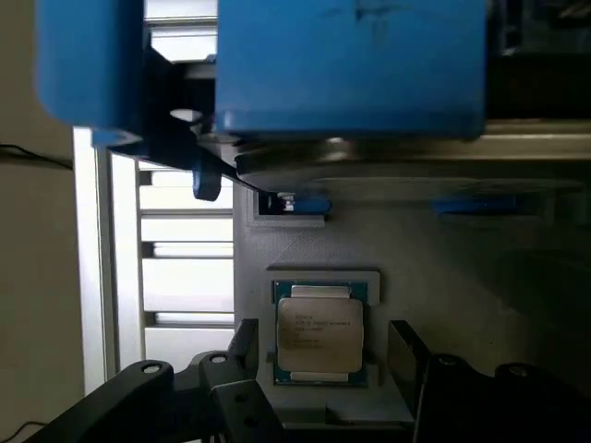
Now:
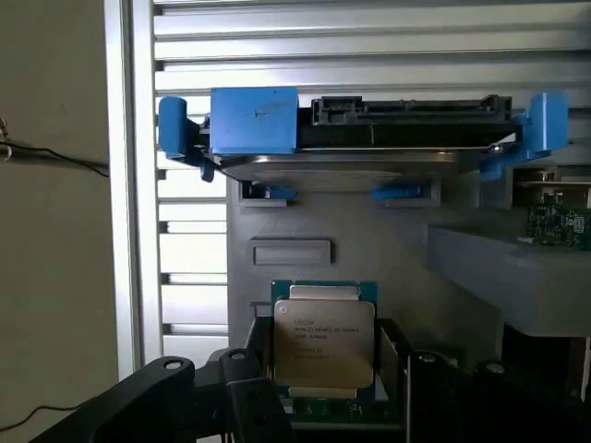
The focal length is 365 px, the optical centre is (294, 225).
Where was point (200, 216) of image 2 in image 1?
[197, 235]
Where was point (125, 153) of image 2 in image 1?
[95, 149]
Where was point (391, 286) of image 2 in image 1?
[458, 333]
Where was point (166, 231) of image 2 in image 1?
[152, 254]
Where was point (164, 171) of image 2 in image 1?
[149, 173]
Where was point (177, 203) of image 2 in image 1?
[166, 217]
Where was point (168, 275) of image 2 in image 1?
[154, 313]
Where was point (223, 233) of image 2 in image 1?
[229, 258]
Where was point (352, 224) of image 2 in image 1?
[406, 249]
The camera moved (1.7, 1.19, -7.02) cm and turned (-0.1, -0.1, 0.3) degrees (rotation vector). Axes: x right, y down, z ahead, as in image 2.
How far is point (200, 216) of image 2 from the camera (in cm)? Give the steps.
Same point in image 1: (197, 235)
Lens distortion: small
Without the rotation = (197, 235) rotated by (0.1, 0.1, -0.3) degrees = (198, 235)
Parallax in y = 235 − 216 = 19 px
Pixels from centre = 235 − 225 = 10 px
Depth = (focal length × move down − pixels from centre × move ahead) / parallax = (365 × 1.19 − 10 × (-7.02)) / 19 = (434.35 − (-70.2)) / 19 = 504.55 / 19 = 26.6 cm
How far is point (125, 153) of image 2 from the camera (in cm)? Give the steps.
Same point in image 1: (95, 149)
Lens distortion: small
Without the rotation = (95, 149) rotated by (0.1, 0.1, -0.3) degrees = (95, 149)
Parallax in x = 95 − 125 = -30 px
Pixels from centre = 95 − 294 = -199 px
Depth = (focal length × move right − pixels from centre × move ahead) / parallax = (365 × 1.7 − (-199) × (-7.02)) / (-30) = (620.5 − 1396.98) / (-30) = -776.48 / (-30) = 25.9 cm
